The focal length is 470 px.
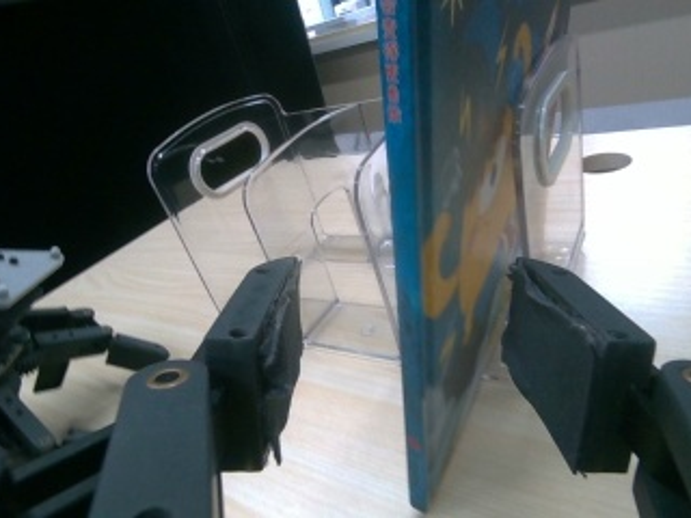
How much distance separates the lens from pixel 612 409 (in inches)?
2.79

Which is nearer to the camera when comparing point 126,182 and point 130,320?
point 130,320

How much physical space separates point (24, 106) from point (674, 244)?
1.388 m

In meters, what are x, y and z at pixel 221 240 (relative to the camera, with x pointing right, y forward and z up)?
(-0.091, 0.351, 0.014)

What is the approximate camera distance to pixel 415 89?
10.0 cm

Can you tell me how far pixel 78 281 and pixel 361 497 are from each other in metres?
0.480

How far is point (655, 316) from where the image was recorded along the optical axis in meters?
0.257

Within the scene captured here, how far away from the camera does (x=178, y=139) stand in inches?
12.80

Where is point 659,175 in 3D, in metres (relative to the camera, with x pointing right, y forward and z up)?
(0.268, 0.388, 0.071)

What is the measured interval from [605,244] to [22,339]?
383 mm

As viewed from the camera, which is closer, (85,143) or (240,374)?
(240,374)

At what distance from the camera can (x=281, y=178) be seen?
1.002 feet

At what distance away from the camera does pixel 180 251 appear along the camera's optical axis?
0.552 meters

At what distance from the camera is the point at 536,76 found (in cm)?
19.5

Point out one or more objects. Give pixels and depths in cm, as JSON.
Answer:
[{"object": "book", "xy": [456, 216], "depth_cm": 14.2}]

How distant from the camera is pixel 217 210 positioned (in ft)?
1.136

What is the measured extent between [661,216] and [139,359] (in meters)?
0.390

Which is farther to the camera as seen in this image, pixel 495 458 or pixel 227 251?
pixel 227 251
